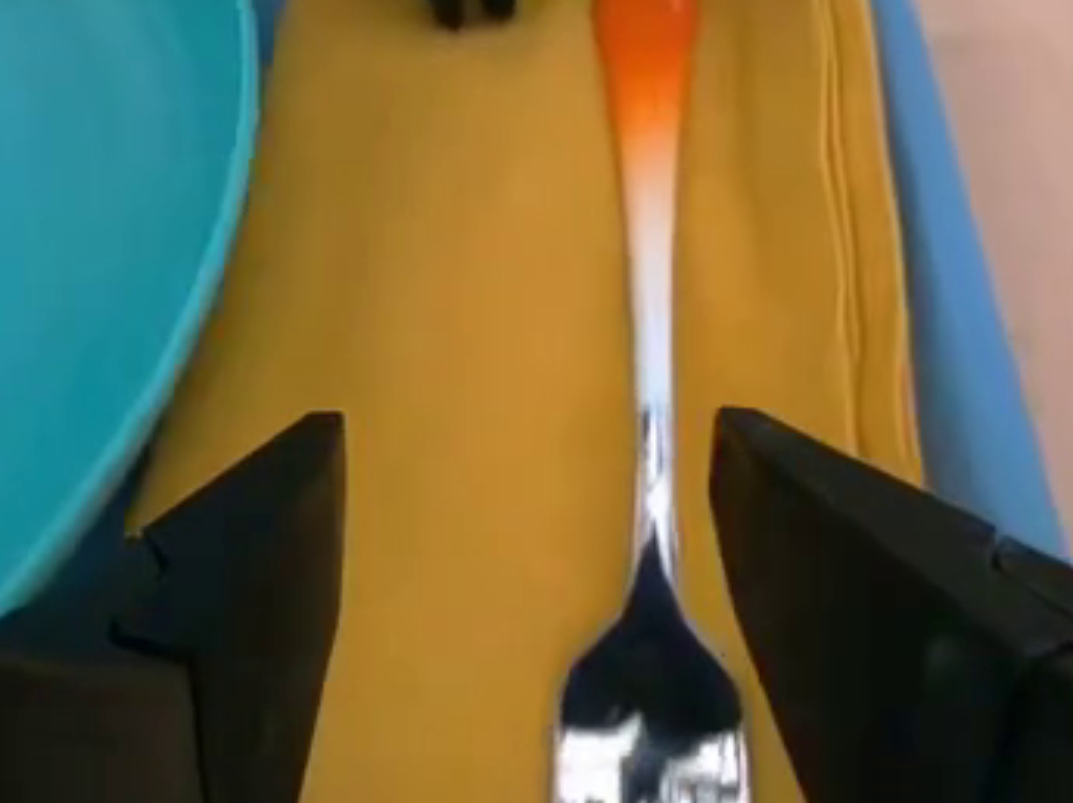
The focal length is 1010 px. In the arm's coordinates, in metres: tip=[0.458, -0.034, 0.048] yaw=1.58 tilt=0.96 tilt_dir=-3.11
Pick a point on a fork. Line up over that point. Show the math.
Fork: at (648, 742)
Going straight down, the gripper lands at: (508, 573)
Gap right in the picture ≈ 0.018 m
Gap up in the picture ≈ -0.023 m
Picture right, in the arm's axes = (cos(yaw), sin(yaw)) = (cos(1.58), sin(1.58)) = (-0.009, 1.000)
Picture up, in the arm's axes = (-sin(yaw), cos(yaw)) = (-1.000, -0.009)
Move = gap right · picture right + gap up · picture up = 0.018 · (-0.009, 1.000) + (-0.023) · (-1.000, -0.009) = (0.023, 0.018) m
New position = tip + move = (0.458, -0.034) + (0.023, 0.018) = (0.481, -0.016) m
Length of the move = √(0.023² + 0.018²) = 0.029 m
Lined up before the move (within 0.02 m)? 0.029 ≥ 0.02, so no
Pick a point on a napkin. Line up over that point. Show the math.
Napkin: at (427, 303)
Going straight down, the gripper lands at: (508, 573)
Gap right in the picture ≈ -0.012 m
Gap up in the picture ≈ 0.046 m
Picture right, in the arm's axes = (cos(yaw), sin(yaw)) = (cos(1.58), sin(1.58)) = (-0.009, 1.000)
Picture up, in the arm's axes = (-sin(yaw), cos(yaw)) = (-1.000, -0.009)
Move = gap right · picture right + gap up · picture up = -0.012 · (-0.009, 1.000) + 0.046 · (-1.000, -0.009) = (-0.046, -0.012) m
New position = tip + move = (0.458, -0.034) + (-0.046, -0.012) = (0.412, -0.046) m
Length of the move = √((-0.046)² + (-0.012)²) = 0.048 m
Lined up before the move (within 0.02 m)? 0.048 ≥ 0.02, so no
